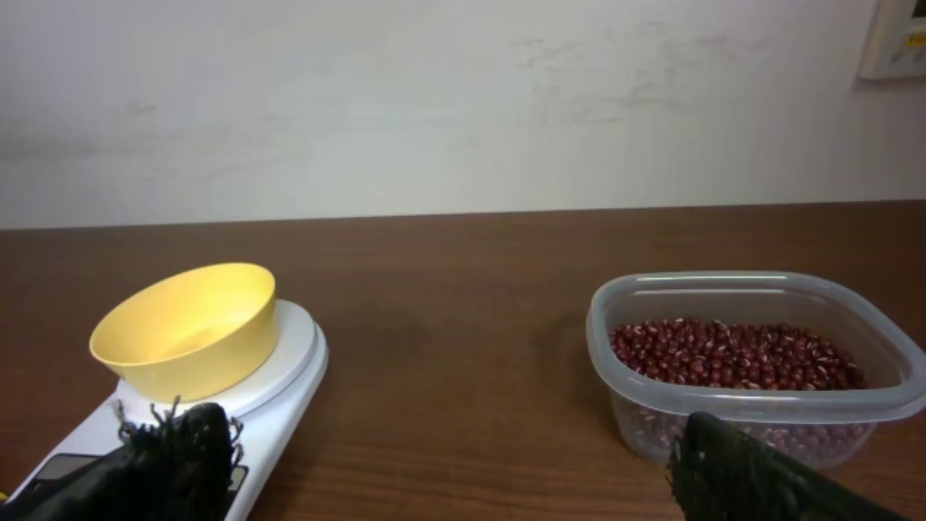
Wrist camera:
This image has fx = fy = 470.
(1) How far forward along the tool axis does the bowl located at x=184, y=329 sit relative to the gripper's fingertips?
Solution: ~240 mm
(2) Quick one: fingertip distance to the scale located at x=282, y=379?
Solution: ~266 mm
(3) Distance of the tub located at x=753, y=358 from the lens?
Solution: ~279 mm
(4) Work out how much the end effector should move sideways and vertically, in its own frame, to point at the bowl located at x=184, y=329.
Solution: 219 mm to the left; 132 mm down
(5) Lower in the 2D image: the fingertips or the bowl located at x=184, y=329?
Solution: the fingertips
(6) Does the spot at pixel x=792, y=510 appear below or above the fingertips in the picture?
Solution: below
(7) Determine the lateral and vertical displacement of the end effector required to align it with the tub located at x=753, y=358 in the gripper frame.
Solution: 175 mm to the right; 98 mm down
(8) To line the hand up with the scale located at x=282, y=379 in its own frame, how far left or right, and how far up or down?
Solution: 124 mm to the left; 140 mm down
